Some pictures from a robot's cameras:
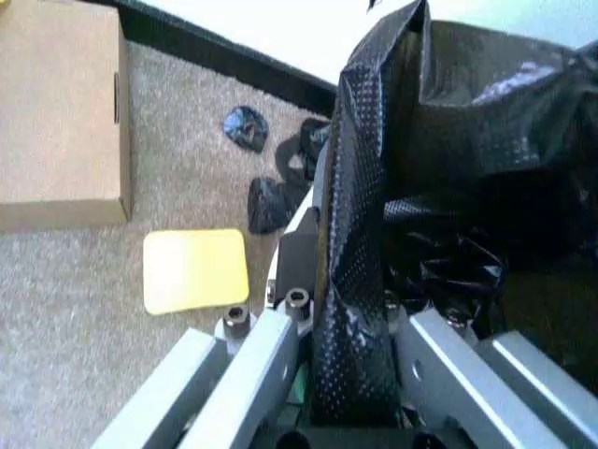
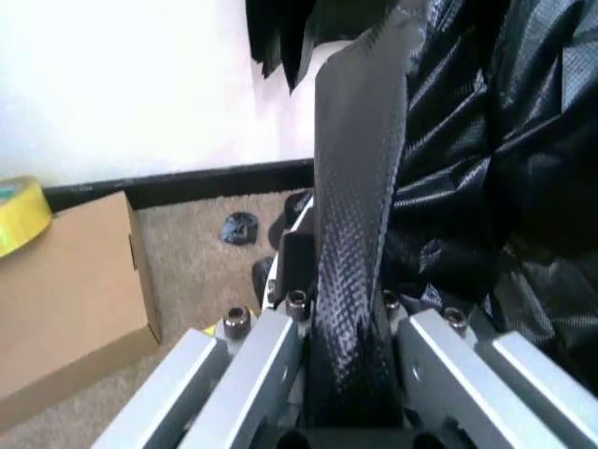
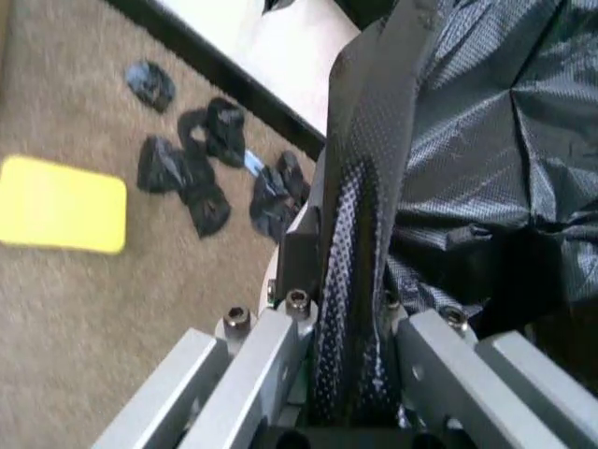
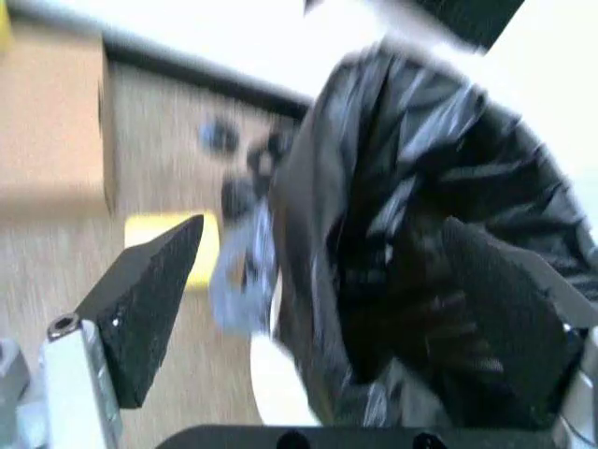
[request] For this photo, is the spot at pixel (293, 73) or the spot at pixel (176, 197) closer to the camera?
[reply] The spot at pixel (176, 197)
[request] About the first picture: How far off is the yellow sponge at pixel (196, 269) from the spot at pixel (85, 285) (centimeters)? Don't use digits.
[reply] Twelve centimetres
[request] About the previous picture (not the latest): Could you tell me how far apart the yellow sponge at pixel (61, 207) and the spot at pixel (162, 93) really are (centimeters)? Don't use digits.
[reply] Eighteen centimetres
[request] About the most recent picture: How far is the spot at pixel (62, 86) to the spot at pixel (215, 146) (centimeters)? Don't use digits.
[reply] Twenty centimetres
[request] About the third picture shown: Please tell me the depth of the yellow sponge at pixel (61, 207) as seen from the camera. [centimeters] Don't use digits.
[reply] Thirty-three centimetres
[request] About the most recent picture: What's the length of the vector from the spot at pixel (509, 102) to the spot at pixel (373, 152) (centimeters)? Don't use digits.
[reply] Forty-five centimetres
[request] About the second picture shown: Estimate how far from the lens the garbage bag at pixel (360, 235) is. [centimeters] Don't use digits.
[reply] Nine centimetres
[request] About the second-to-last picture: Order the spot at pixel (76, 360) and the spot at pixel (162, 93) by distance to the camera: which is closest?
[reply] The spot at pixel (76, 360)
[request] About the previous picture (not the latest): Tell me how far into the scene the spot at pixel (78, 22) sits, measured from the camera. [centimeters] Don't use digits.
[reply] Thirty-nine centimetres
